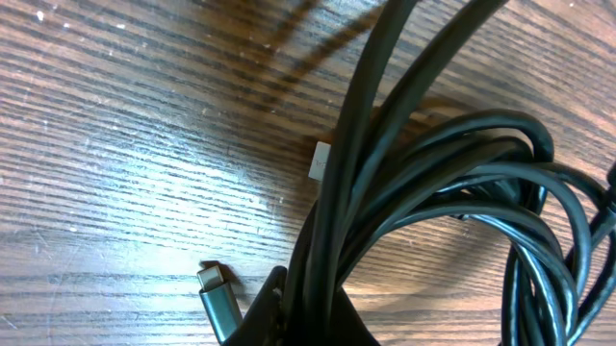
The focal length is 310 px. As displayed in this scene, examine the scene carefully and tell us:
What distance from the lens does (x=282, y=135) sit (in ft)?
0.320

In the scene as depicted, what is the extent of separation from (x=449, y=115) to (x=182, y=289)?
11.9cm

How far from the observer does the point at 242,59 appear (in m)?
0.085

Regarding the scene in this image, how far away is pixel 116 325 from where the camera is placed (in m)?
0.128

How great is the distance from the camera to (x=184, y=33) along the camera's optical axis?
0.080m

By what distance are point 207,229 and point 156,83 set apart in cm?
5.2

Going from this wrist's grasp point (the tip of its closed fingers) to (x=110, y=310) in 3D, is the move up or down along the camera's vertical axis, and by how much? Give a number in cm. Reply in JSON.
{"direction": "down", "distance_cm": 2.1}

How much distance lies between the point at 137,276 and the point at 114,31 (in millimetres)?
86

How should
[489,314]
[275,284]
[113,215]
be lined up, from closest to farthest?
[275,284] < [113,215] < [489,314]

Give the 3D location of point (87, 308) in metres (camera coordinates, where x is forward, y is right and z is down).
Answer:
(0.121, -0.087, 0.053)

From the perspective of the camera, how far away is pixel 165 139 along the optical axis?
92mm

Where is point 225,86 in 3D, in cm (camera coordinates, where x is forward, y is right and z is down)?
(8.8, -2.3, -2.4)

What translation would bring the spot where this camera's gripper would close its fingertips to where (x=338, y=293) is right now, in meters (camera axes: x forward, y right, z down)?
(-0.021, 0.008, -0.005)

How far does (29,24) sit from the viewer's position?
74 millimetres

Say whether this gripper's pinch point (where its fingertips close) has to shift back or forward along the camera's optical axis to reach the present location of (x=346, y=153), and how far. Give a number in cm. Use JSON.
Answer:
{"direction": "back", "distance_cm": 2.9}

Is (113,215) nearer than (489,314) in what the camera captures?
Yes

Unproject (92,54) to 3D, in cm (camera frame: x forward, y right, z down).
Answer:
(7.9, -5.5, -3.0)

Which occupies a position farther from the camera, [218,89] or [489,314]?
[489,314]

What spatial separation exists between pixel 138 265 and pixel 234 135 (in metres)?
0.064

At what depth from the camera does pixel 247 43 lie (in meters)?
0.083

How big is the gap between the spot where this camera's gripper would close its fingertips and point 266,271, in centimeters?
3.5

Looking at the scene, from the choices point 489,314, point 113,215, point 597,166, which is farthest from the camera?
point 489,314

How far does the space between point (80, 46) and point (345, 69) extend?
0.069 metres

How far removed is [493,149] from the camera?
0.312ft

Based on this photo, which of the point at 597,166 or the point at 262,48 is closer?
the point at 262,48

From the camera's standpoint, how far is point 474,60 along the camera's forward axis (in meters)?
0.095
